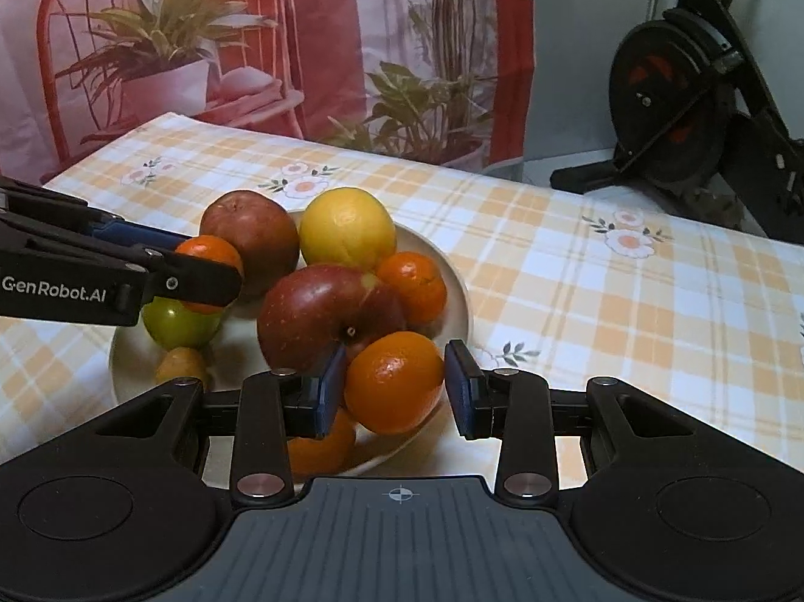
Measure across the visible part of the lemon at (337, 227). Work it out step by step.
Real size ≈ 5.6 cm
Edge pixels: (300, 220), (396, 238)
Size in the image = √((396 - 300)² + (238 - 220)²) = 98 px
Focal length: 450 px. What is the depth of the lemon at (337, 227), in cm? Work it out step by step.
Distance = focal length × real size / size in the image = 450 × 5.6 / 98 = 25.7 cm
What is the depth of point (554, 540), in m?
0.045
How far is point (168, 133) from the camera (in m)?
0.526
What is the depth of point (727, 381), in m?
0.193
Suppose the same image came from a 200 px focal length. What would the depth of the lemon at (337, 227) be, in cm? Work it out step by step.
Distance = focal length × real size / size in the image = 200 × 5.6 / 98 = 11.4 cm
